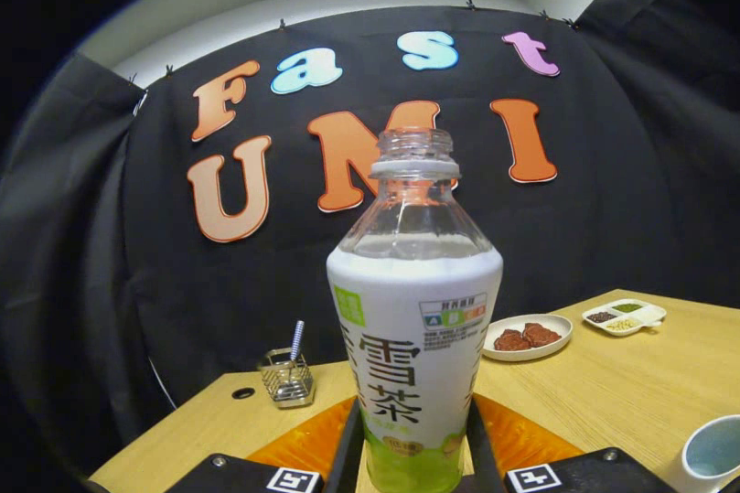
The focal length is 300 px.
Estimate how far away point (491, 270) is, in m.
0.086
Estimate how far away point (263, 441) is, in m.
0.320
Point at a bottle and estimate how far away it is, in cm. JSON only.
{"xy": [412, 262], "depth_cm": 8.0}
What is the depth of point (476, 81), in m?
0.698
